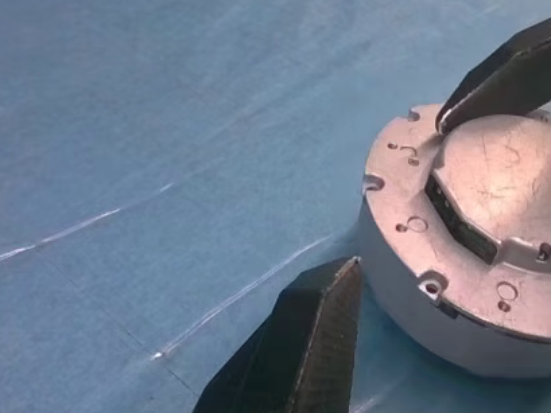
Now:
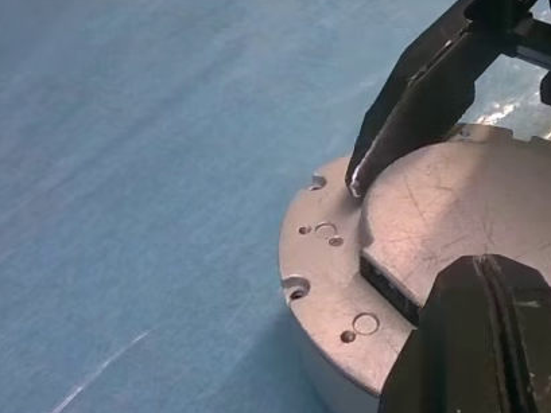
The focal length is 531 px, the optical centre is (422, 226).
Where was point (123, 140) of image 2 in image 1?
[302, 87]
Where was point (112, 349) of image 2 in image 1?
[300, 243]
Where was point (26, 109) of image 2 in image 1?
[225, 48]
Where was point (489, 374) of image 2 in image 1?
on the gripper
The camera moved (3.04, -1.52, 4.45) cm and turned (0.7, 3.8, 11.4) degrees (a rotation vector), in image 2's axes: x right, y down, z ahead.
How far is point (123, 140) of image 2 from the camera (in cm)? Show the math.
In image 1: (302, 87)
Lens distortion: too large to triangulate
Depth ≈ 20.0 cm
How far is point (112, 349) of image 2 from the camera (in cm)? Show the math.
In image 1: (300, 243)
Lens distortion: too large to triangulate
Depth ≈ 14.1 cm
